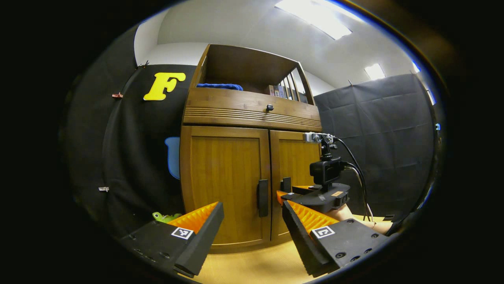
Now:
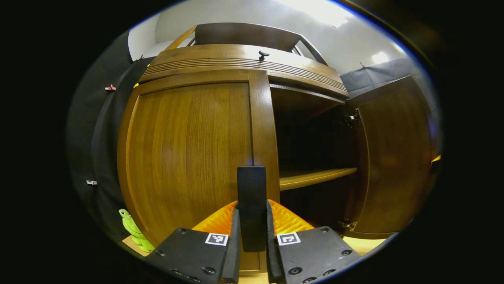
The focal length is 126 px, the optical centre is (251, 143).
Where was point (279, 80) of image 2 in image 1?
[276, 128]
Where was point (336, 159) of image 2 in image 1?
hidden
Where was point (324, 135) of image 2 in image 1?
hidden
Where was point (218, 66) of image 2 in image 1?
[242, 119]
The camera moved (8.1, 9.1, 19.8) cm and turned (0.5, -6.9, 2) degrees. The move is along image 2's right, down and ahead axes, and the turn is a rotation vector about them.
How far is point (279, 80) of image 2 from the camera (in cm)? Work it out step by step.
Same point in image 1: (276, 128)
Lens distortion: too large to triangulate
Estimated depth: about 23.5 cm
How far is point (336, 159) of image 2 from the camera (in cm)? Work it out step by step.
Same point in image 1: hidden, so can't triangulate
Estimated depth: about 34.1 cm
